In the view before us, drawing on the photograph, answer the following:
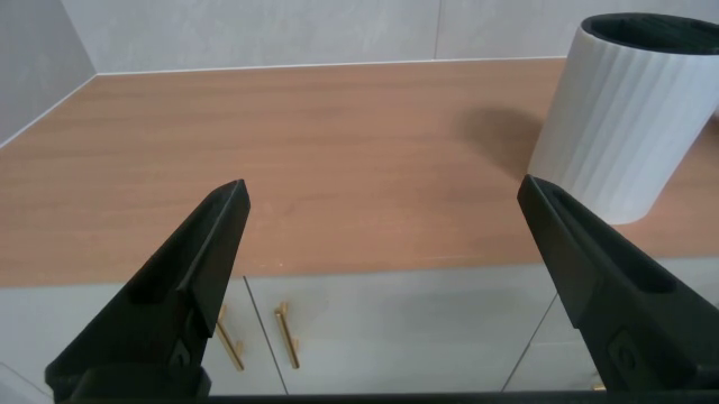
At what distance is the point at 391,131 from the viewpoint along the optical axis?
62.0cm

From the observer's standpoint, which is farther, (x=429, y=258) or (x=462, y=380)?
(x=462, y=380)

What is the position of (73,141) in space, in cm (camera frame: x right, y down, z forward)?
(-48.3, -10.9, 61.5)

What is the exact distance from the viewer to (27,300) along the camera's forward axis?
16.23 inches

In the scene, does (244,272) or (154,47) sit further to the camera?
(154,47)

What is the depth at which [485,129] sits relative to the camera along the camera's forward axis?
623 mm

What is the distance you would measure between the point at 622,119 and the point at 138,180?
2.008 ft

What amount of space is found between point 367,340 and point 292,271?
21.5cm

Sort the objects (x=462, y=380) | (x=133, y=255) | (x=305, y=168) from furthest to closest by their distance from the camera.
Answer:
(x=462, y=380) > (x=305, y=168) > (x=133, y=255)

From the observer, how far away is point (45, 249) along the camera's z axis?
430 millimetres

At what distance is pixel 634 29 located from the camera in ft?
1.312

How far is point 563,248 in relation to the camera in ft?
0.332

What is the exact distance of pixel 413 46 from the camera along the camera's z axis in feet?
2.786

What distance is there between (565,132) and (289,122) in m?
0.433

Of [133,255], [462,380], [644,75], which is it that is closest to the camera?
[644,75]

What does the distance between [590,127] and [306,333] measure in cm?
44.0

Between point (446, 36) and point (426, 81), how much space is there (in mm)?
145

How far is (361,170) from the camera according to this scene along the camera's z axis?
53.5 centimetres

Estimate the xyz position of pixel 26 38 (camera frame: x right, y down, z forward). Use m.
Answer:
(-0.612, -0.309, 0.670)

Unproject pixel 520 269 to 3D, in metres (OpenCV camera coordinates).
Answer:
(0.195, 0.077, 0.437)

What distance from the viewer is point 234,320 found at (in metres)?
0.479

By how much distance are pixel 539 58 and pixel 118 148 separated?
92.3 centimetres

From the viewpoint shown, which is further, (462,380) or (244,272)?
(462,380)
